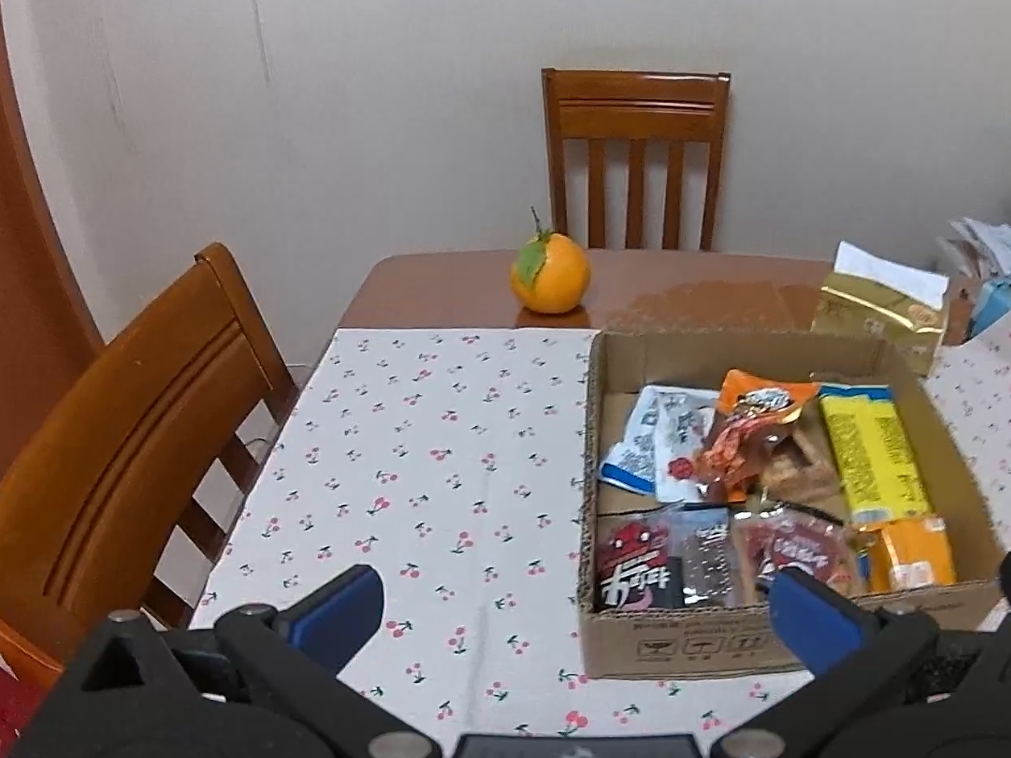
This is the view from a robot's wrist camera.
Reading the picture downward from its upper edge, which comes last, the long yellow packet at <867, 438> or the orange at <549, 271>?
the long yellow packet
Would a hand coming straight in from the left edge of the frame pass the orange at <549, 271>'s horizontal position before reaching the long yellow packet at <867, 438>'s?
yes
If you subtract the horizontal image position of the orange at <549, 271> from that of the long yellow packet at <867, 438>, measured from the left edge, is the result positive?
yes
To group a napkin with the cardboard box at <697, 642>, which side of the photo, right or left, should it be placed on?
right
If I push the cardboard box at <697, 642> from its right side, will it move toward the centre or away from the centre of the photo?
toward the centre
